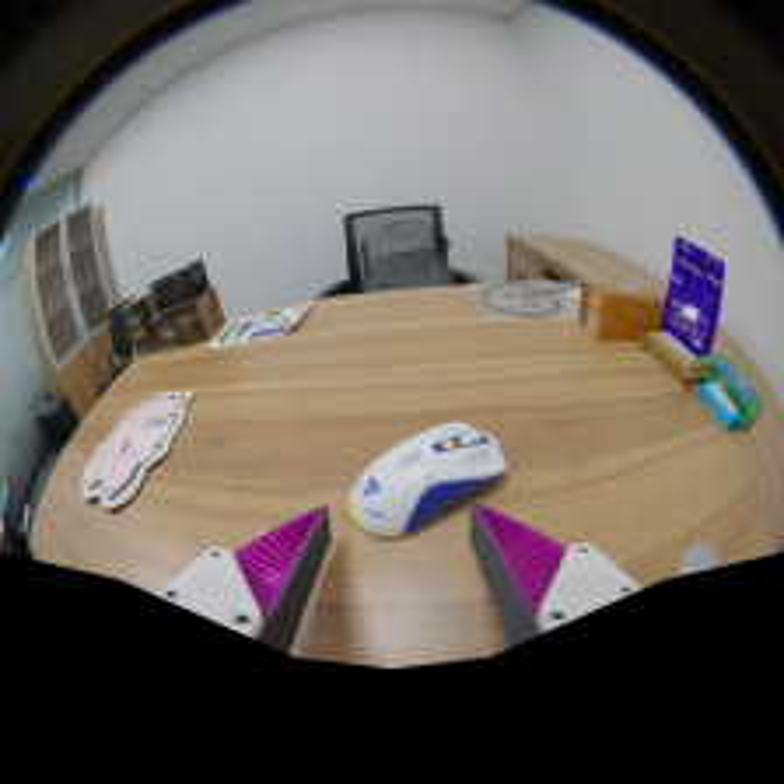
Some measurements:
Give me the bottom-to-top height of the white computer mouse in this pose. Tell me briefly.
It's 1.4 inches tall.
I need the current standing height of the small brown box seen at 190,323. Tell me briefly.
I'd say 3.4 inches.
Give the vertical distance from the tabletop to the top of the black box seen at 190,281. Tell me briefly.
Its top is 6.1 inches up.
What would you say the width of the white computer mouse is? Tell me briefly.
2.3 inches, roughly.
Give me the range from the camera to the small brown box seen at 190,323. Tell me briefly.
20.9 inches from the camera.
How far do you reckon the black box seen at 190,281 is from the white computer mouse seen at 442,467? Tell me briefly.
About 23.6 inches, straight-line.
